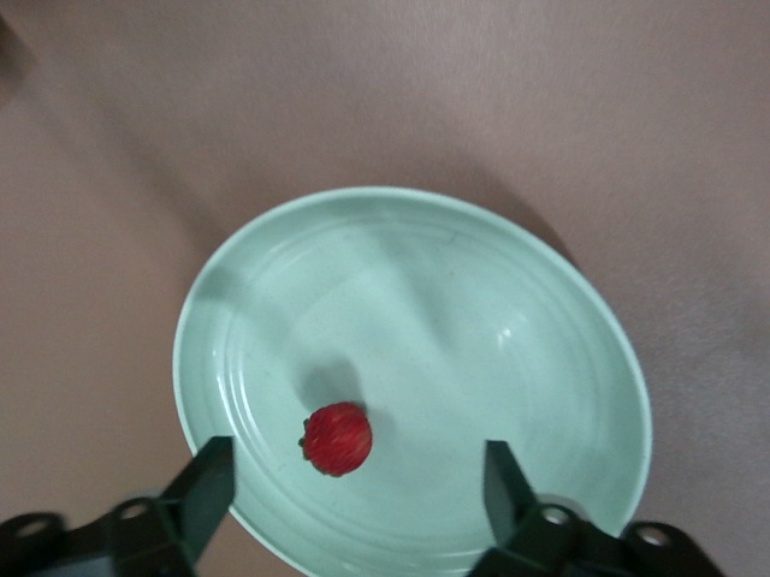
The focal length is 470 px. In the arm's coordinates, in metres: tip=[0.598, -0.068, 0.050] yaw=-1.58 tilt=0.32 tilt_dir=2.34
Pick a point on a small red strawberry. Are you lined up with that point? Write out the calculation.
Small red strawberry: pixel (335, 444)
Where the gripper would land: (393, 393)
Offset right in the image ~ -0.021 m
Offset up in the image ~ -0.013 m
Image right, in the arm's axes = (cos(yaw), sin(yaw)) = (cos(-1.58), sin(-1.58)) = (-0.009, -1.000)
Image up, in the arm's axes = (-sin(yaw), cos(yaw)) = (1.000, -0.009)
Move = offset right * image right + offset up * image up = -0.021 * (-0.009, -1.000) + (-0.013) * (1.000, -0.009) = (-0.013, 0.021) m
New position = tip + move = (0.598, -0.068) + (-0.013, 0.021) = (0.585, -0.047) m
Distance to move = sqrt((-0.013)**2 + 0.021**2) = 0.025 m
Lined up (within 0.02 m)? 0.025 >= 0.02, so no
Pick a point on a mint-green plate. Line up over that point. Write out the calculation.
Mint-green plate: pixel (407, 303)
Where the gripper would land: (393, 393)
Offset right in the image ~ 0.007 m
Offset up in the image ~ 0.044 m
Image right, in the arm's axes = (cos(yaw), sin(yaw)) = (cos(-1.58), sin(-1.58)) = (-0.009, -1.000)
Image up, in the arm's axes = (-sin(yaw), cos(yaw)) = (1.000, -0.009)
Move = offset right * image right + offset up * image up = 0.007 * (-0.009, -1.000) + 0.044 * (1.000, -0.009) = (0.044, -0.007) m
New position = tip + move = (0.598, -0.068) + (0.044, -0.007) = (0.642, -0.075) m
Distance to move = sqrt(0.044**2 + (-0.007)**2) = 0.045 m
Lined up to begin with (within 0.02 m)? 0.045 >= 0.02, so no
